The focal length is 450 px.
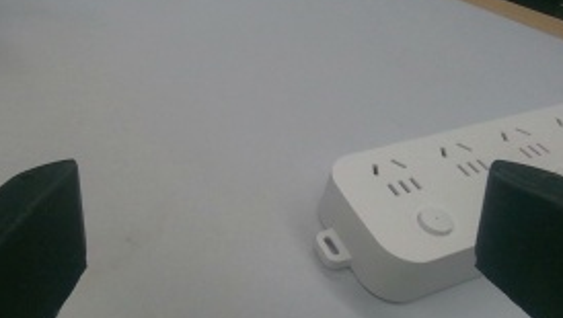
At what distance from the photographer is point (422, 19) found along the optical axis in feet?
1.419

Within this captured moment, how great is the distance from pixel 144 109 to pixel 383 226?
17.0cm

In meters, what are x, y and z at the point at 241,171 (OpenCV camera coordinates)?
(-0.023, 0.007, 0.254)

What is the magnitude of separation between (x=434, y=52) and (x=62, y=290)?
0.369m

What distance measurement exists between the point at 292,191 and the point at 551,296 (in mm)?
170

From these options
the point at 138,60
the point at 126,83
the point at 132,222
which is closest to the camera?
the point at 132,222

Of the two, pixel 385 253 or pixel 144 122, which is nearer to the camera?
pixel 385 253

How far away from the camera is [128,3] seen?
15.56 inches

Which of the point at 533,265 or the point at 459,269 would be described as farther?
the point at 459,269

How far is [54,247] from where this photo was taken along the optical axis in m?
0.074

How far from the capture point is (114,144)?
0.256m

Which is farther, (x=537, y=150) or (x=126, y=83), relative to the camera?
(x=126, y=83)

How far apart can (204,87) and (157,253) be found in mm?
142

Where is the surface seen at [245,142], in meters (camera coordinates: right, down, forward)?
(-0.023, -0.010, 0.274)

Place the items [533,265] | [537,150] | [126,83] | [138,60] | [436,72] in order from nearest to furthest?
[533,265] < [537,150] < [126,83] < [138,60] < [436,72]

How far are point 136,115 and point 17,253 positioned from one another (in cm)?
22.6

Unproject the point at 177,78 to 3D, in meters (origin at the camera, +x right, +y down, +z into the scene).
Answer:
(-0.075, -0.058, 0.316)

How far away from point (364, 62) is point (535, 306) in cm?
29.6

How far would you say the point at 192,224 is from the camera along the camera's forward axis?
0.221m

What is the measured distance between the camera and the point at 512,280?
9.1 centimetres

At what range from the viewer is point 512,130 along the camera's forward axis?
0.261m

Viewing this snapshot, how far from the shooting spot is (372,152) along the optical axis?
23.1cm

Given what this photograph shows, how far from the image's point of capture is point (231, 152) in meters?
0.265
